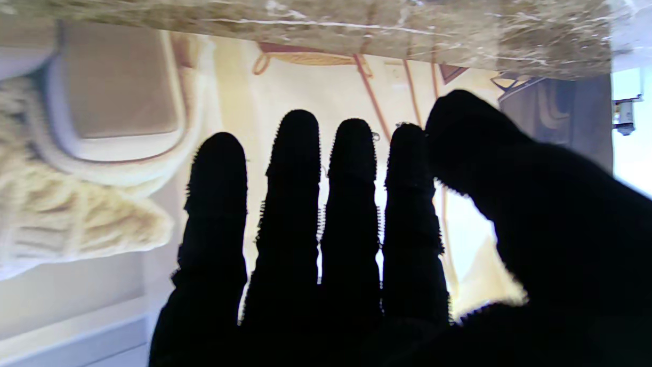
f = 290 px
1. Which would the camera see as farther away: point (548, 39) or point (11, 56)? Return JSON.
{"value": "point (548, 39)"}
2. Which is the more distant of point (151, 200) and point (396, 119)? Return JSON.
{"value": "point (396, 119)"}
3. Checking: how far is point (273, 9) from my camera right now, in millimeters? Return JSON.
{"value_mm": 260}
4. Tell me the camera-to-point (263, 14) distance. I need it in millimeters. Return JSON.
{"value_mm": 268}
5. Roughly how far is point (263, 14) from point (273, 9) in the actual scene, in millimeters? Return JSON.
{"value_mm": 13}
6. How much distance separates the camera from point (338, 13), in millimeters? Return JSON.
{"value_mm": 272}
